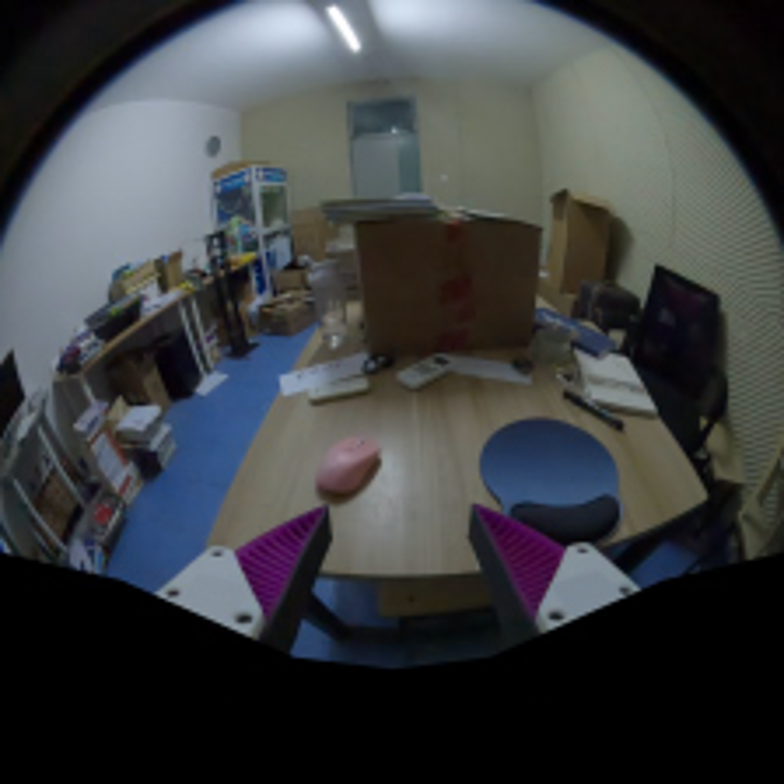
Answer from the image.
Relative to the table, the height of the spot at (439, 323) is 76 millimeters.
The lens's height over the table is 336 millimeters.
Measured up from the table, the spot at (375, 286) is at 172 millimeters.
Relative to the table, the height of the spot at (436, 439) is 0 millimeters.
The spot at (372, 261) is 226 millimeters above the table.
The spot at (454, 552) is 0 millimeters above the table.
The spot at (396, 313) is 106 millimeters above the table.
